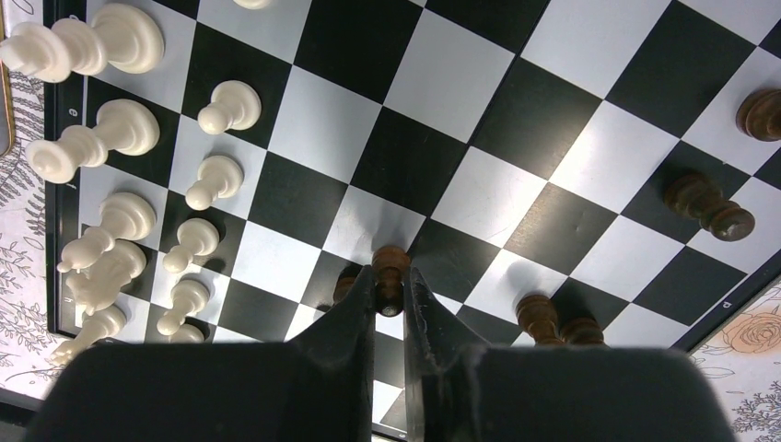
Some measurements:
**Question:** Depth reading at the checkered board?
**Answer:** ~13.5 centimetres

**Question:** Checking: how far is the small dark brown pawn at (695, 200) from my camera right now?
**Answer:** ~13.1 centimetres

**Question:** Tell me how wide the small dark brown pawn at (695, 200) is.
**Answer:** ~1.2 centimetres

